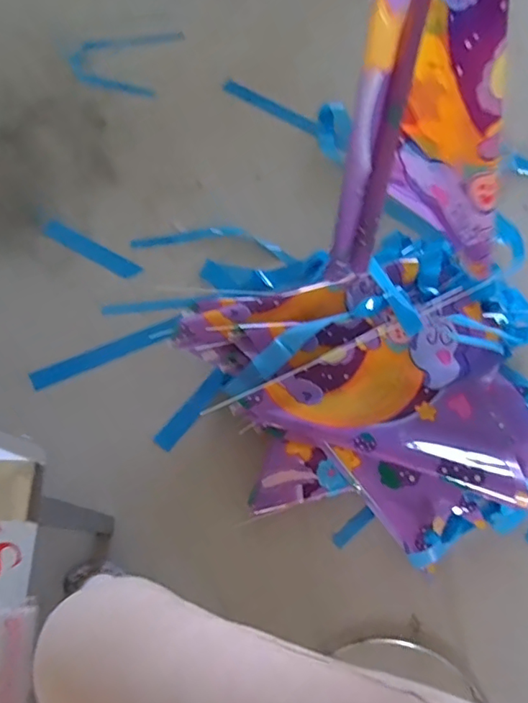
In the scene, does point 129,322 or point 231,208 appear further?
point 231,208

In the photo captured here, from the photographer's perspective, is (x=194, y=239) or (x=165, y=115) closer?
(x=194, y=239)

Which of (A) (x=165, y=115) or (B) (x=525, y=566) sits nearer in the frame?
(B) (x=525, y=566)

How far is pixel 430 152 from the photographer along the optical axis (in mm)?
564

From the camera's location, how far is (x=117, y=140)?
122.9cm

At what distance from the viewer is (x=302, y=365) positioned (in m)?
0.916

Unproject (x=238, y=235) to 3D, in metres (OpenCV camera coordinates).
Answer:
(-0.055, -0.249, 1.141)

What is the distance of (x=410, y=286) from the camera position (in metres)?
1.000

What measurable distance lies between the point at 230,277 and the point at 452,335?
44.3 centimetres

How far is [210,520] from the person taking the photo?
3.097 feet

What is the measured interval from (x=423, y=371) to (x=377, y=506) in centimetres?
24.7

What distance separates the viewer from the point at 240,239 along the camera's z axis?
1137 mm

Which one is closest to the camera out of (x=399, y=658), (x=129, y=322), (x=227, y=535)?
(x=399, y=658)

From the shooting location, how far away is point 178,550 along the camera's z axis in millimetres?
900

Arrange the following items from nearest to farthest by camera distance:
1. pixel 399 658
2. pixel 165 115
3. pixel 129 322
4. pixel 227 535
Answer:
pixel 399 658 < pixel 227 535 < pixel 129 322 < pixel 165 115

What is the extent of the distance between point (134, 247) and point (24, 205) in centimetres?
25.9

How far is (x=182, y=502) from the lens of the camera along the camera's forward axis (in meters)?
0.936

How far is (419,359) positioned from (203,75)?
0.886m

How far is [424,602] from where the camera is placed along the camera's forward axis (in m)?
0.881

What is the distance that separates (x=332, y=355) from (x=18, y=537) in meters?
0.573

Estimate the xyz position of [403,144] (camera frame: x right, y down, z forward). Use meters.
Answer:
(0.154, -0.229, 0.587)

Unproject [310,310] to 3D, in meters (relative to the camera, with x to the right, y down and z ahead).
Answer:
(0.083, -0.074, 0.947)

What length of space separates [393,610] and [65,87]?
132.8 centimetres
